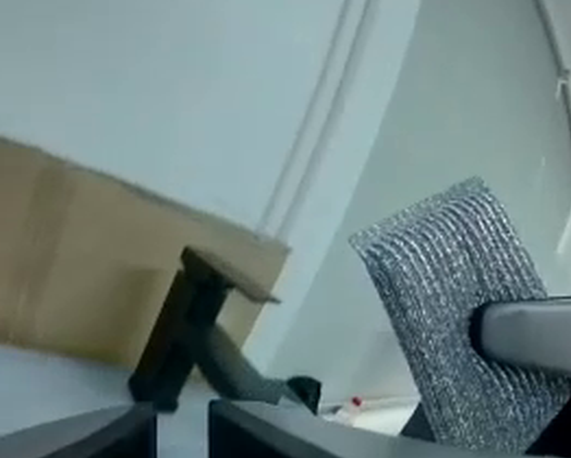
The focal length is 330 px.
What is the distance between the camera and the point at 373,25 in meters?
0.477

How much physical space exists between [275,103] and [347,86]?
122mm

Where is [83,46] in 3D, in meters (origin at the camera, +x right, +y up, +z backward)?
(-0.189, 0.191, -0.266)

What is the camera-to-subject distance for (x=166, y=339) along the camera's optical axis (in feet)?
0.931

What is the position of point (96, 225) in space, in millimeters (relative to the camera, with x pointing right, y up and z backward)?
(-188, 5, -294)

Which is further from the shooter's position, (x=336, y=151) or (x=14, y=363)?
(x=336, y=151)

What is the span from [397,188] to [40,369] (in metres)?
0.865

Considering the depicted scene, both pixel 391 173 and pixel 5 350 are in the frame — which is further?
pixel 391 173

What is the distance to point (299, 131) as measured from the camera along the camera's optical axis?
0.460 metres

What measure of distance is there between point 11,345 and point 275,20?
0.499m

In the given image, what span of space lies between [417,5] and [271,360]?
2.092ft

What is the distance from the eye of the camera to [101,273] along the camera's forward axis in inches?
12.05

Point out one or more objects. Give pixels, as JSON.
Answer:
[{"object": "scrubber", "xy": [467, 315]}]

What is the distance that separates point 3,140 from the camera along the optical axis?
0.224 metres

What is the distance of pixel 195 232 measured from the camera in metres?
0.366

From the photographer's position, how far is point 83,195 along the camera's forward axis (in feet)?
0.921

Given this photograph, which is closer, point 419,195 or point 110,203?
point 110,203

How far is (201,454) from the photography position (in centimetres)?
28.0
